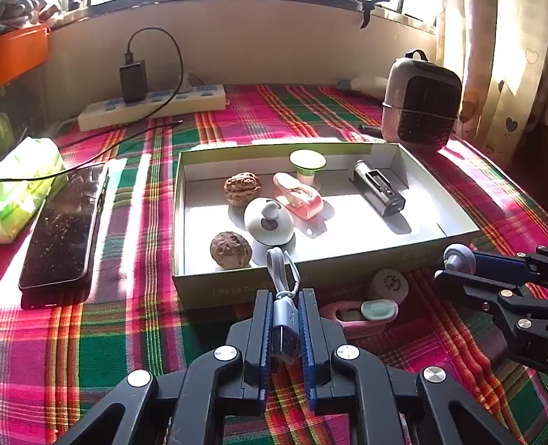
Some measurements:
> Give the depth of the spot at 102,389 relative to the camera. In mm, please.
Close to 125 mm.
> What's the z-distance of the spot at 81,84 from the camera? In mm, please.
That's 420 mm.
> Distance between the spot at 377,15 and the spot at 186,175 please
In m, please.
My estimate is 0.59 m.
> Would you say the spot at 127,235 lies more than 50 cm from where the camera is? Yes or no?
no
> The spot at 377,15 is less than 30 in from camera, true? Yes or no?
yes
